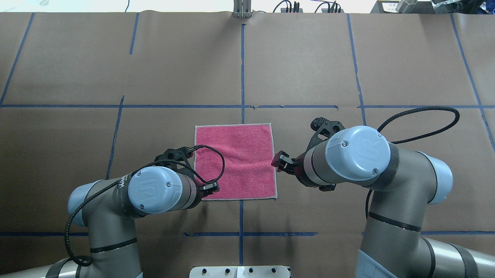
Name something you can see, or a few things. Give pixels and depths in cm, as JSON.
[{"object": "horizontal blue tape strip", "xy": [2, 105], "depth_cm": 89.0}, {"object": "grey aluminium post", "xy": [242, 8], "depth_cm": 98.9}]
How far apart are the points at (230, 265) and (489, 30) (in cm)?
125.5
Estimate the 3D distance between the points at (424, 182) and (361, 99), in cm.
56.8
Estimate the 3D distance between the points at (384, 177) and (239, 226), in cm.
47.5
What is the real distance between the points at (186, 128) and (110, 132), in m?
0.243
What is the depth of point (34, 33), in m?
0.994
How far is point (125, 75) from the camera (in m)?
0.935
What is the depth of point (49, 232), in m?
0.755
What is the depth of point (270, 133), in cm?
85.9
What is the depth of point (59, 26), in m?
1.015
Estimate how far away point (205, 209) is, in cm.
78.3
